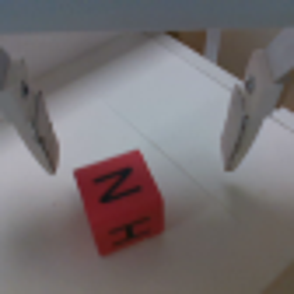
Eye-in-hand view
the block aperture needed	2.9 centimeters
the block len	4.2 centimeters
